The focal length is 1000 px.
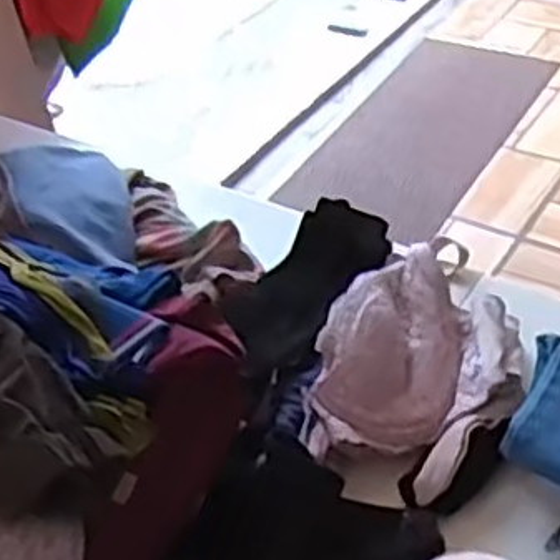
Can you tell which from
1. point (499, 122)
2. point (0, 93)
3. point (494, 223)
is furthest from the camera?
point (499, 122)

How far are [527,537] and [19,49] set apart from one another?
3.908 ft

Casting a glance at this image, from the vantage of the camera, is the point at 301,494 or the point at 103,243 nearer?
the point at 301,494

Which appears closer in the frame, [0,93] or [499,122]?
[0,93]

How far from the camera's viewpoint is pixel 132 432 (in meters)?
0.672

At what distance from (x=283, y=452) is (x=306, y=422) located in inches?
1.51

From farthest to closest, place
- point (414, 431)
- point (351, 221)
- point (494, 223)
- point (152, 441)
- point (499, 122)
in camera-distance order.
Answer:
point (499, 122), point (494, 223), point (351, 221), point (414, 431), point (152, 441)

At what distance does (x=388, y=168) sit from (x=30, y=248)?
5.159ft

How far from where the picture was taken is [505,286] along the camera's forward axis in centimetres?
203.7

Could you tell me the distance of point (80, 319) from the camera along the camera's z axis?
2.371ft

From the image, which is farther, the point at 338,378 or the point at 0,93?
the point at 0,93

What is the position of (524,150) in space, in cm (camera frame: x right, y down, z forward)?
(59.1, -31.3, 239.7)

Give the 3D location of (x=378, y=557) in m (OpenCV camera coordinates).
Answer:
(0.069, 0.194, 0.709)

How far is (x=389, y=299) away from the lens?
2.636 ft

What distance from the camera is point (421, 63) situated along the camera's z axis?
279.6 cm

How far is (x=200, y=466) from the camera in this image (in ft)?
2.394

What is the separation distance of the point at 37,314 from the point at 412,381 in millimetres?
287

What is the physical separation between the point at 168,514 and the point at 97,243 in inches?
12.37

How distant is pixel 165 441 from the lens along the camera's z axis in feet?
2.337

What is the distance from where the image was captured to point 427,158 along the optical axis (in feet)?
7.902

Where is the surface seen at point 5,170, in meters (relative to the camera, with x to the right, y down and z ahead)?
(-0.267, -0.107, 0.989)

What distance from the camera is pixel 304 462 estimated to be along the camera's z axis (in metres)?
0.743

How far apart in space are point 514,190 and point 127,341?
1.697m
